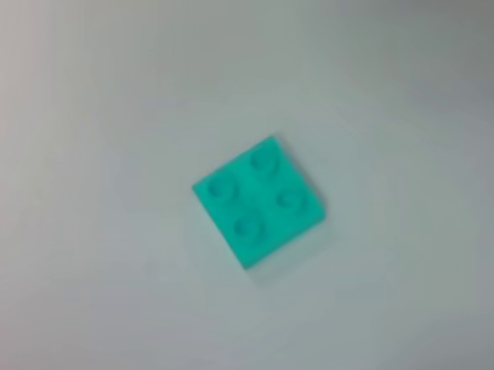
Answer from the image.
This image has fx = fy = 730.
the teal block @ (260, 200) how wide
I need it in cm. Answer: 3.1 centimetres
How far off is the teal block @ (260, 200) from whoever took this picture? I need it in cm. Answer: 23.0 centimetres
